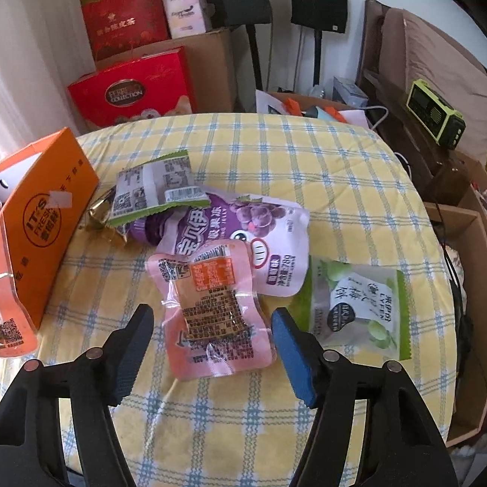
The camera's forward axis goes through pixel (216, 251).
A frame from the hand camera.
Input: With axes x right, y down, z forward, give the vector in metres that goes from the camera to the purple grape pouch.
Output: (0.036, -0.013, 0.131)
